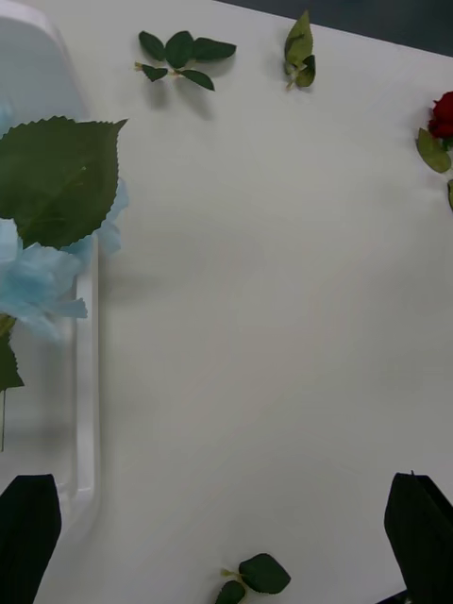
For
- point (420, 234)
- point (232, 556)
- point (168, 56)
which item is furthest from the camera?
point (420, 234)

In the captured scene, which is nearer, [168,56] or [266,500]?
[266,500]

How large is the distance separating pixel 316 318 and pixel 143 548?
28.6 centimetres

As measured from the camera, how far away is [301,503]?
376mm

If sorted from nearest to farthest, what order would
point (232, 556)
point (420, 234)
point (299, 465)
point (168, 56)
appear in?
point (232, 556), point (299, 465), point (168, 56), point (420, 234)

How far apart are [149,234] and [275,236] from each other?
14.5 cm

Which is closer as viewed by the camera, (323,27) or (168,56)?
(168,56)

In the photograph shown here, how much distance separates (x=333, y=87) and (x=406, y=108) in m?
0.133

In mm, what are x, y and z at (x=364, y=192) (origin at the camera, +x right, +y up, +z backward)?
(188, 148, -494)

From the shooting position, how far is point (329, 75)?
1.705 ft

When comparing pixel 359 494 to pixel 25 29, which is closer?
pixel 25 29

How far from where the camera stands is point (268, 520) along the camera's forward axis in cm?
36.1

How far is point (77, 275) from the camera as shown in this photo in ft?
1.019

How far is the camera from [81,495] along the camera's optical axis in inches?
10.74

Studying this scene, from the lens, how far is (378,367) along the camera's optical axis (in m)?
0.443

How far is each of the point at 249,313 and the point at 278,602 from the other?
11.04 inches

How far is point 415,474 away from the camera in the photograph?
42.6 cm

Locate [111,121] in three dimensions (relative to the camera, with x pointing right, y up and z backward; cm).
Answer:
(-12.0, 19.4, -39.3)

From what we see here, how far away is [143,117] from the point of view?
1.333 feet

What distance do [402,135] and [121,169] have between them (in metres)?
0.419

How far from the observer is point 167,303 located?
1.221 ft

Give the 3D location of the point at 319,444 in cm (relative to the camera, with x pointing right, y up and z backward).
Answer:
(10.2, -15.4, -39.6)

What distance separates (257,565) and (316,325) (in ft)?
0.812
